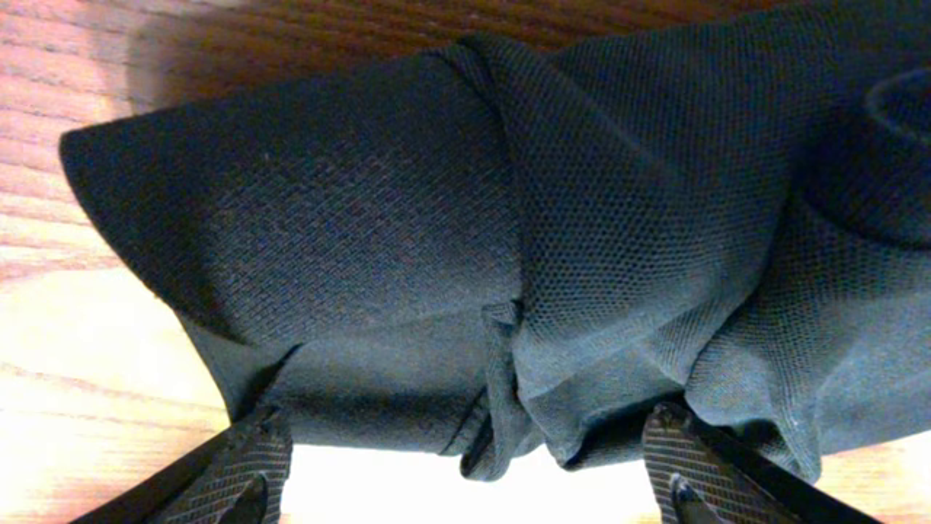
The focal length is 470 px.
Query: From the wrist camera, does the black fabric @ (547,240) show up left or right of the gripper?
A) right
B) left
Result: A
